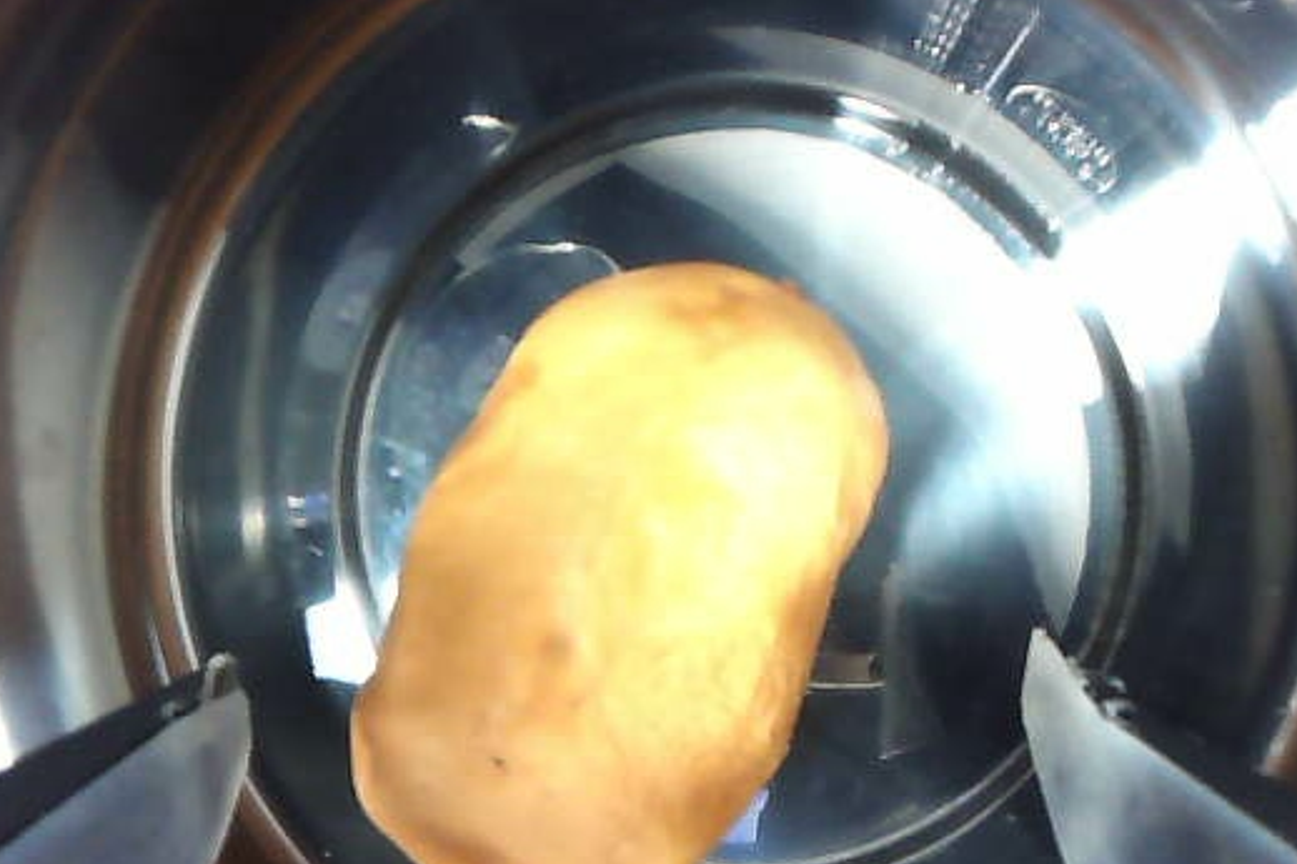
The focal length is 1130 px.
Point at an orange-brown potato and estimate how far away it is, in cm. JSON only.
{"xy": [629, 599], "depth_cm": 12.4}
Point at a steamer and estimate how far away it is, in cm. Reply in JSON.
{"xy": [51, 376], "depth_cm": 16.3}
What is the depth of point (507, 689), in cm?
12.7
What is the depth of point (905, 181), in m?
0.203
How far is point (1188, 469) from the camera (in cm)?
18.3
